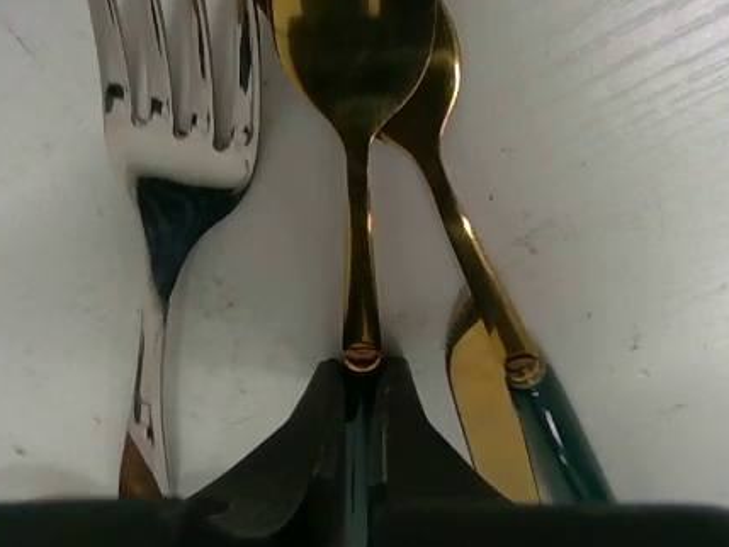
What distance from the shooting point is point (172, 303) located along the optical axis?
0.144 metres

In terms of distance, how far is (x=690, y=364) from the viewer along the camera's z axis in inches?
5.47

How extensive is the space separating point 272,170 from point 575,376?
7.9cm

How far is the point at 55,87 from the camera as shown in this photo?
0.113 metres

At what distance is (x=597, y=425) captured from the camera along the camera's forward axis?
0.155 m

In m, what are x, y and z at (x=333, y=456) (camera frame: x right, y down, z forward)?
(-0.004, 0.025, 0.092)

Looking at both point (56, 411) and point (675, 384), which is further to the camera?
point (56, 411)

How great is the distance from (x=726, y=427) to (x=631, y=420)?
0.072 ft

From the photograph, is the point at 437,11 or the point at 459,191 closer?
the point at 437,11

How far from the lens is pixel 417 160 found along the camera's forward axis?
0.114 meters

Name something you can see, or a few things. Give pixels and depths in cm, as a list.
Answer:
- gold fork (352, 43): 9.9 cm
- silvery fork (170, 78): 10.8 cm
- gold utensil (485, 299): 13.3 cm

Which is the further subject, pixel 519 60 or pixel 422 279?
pixel 422 279

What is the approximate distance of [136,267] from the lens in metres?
0.138

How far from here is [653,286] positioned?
0.415ft

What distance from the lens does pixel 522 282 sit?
0.130 m

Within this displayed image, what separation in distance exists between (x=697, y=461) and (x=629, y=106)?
100 mm

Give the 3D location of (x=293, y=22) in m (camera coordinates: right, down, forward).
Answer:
(-0.010, -0.036, 0.098)

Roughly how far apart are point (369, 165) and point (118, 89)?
43mm
